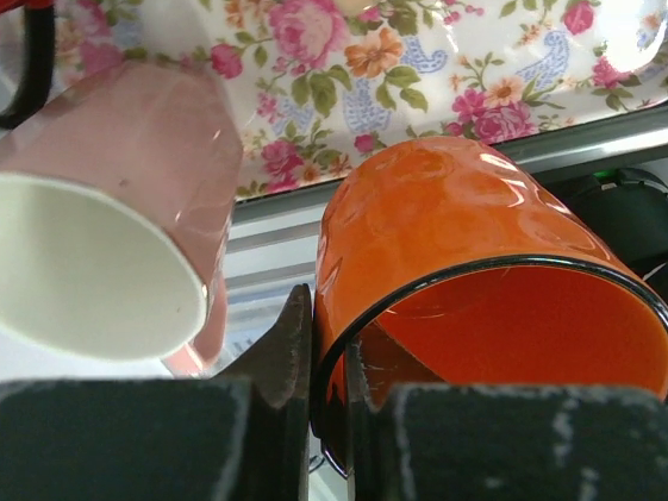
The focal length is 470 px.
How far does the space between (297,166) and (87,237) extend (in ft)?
0.340

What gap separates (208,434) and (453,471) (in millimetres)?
17

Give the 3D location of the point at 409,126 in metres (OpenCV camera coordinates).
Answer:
(0.037, -0.061, 0.228)

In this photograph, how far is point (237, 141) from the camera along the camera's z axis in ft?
0.656

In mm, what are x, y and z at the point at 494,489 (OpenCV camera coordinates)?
(10, 15, 30)

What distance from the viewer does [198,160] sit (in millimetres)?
162

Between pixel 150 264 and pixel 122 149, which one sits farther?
pixel 150 264

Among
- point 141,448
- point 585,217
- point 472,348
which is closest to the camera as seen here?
point 141,448

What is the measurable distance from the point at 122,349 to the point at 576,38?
0.741ft

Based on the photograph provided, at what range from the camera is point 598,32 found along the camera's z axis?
0.196m

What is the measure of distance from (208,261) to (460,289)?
0.284 feet

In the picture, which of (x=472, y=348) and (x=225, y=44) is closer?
(x=472, y=348)

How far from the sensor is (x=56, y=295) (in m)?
0.170

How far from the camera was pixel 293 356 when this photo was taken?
8.9 cm

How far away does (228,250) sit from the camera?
0.289 metres

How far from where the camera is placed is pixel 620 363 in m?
0.122

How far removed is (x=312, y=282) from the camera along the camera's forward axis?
0.305m

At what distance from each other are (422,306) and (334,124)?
0.106 metres

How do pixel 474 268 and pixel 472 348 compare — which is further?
pixel 472 348

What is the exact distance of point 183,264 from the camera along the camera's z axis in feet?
0.444

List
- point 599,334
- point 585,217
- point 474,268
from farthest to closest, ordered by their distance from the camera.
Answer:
point 585,217 → point 599,334 → point 474,268

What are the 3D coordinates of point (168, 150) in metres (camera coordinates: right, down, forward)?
(-0.054, -0.032, 0.150)

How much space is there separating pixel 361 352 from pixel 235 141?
0.442ft
